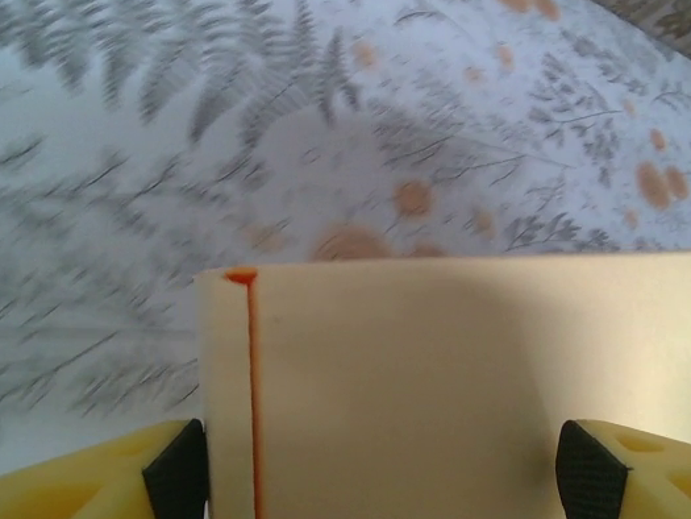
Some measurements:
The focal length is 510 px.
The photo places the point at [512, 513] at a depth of 9.1 centimeters.
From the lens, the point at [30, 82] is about 18.2 centimeters away.
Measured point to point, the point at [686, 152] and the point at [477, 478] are 45.1 centimeters apart.
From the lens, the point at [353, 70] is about 25.9 centimeters away.
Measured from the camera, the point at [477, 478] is 8.9 centimeters away.
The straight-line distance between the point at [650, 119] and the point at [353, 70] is 29.2 centimeters.
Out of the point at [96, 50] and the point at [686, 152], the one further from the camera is the point at [686, 152].
